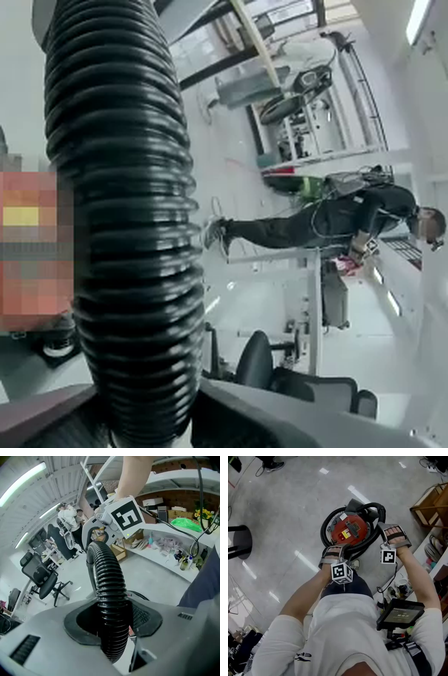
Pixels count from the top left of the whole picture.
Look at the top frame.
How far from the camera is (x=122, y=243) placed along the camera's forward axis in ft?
0.205

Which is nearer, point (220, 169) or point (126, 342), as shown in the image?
point (126, 342)

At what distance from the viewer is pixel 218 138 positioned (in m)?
2.505

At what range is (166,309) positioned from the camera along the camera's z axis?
0.229 ft

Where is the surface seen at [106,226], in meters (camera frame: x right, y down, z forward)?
(-0.033, 0.000, 0.061)

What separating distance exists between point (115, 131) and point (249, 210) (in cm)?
294.9

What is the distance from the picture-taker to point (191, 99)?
2.083 m

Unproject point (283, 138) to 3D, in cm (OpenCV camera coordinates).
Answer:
(115.2, -161.2, 456.1)

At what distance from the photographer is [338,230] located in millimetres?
1415

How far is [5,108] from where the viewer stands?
0.569 m

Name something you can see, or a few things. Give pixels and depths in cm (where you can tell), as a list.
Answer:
- vacuum cleaner [2,253]
- hose [123,226]: 6.3 cm
- standing person [338,217]: 140.6 cm

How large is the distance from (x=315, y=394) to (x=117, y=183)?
1629mm

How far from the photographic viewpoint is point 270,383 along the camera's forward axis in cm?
129.9

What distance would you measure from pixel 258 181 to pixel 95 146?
3.780 m

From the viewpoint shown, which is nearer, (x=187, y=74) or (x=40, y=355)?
(x=40, y=355)

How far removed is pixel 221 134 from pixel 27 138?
2206 millimetres

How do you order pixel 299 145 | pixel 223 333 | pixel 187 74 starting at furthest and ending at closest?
pixel 299 145
pixel 187 74
pixel 223 333

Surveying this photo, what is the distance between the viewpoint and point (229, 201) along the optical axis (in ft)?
7.904
